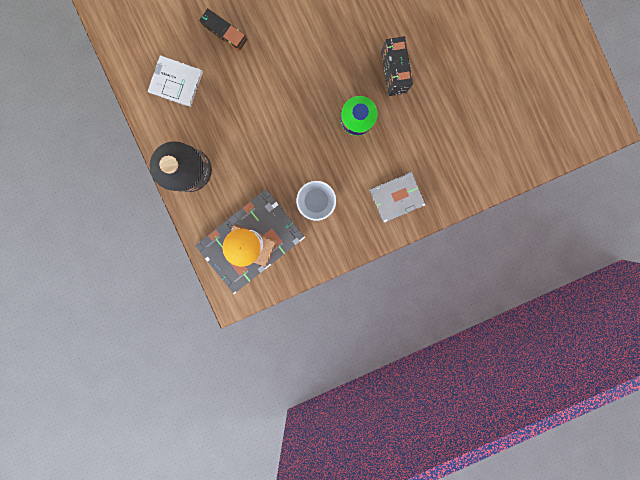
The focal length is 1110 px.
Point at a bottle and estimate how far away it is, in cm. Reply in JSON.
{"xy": [180, 167], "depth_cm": 192.1}
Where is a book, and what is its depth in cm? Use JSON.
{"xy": [260, 221], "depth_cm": 217.9}
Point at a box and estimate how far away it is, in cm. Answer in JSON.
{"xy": [396, 66], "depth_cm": 202.9}
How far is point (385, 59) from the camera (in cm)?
211.2
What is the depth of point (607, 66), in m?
2.20
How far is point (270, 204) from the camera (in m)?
2.18
